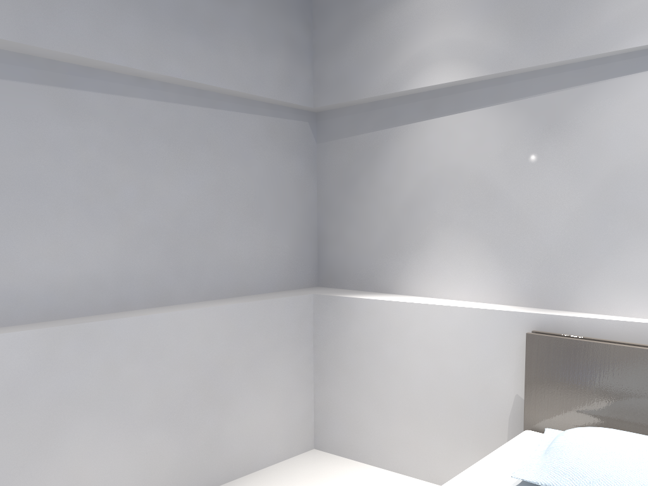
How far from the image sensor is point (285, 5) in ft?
10.5

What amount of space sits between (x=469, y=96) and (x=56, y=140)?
6.35 ft

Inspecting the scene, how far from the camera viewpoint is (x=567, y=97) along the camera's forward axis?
98.1 inches

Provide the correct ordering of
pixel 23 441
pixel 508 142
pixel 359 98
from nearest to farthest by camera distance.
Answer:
pixel 23 441, pixel 508 142, pixel 359 98

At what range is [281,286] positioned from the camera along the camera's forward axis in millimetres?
3337

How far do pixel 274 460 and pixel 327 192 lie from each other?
159 centimetres

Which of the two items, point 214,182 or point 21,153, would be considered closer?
point 21,153

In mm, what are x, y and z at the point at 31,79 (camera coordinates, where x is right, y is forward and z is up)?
(-1196, 2298, 670)

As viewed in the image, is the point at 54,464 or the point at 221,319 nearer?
the point at 54,464

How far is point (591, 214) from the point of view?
243cm

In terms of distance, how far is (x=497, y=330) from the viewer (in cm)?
258

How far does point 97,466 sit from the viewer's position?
7.77ft

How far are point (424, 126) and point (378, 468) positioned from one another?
1.83 meters

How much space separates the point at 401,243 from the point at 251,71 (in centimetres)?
124

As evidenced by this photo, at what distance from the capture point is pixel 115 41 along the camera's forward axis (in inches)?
95.7

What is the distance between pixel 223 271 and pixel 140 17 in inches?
51.4

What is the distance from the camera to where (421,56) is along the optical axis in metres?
2.89

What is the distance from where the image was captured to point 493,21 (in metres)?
2.63

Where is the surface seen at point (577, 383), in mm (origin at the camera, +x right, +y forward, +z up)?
(1029, 2278, -572)

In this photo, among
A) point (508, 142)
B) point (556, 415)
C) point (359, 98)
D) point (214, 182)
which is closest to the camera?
point (556, 415)

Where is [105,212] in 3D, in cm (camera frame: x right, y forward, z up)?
(-99, 254, 14)

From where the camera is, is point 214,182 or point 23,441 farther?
point 214,182

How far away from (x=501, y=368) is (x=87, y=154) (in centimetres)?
210
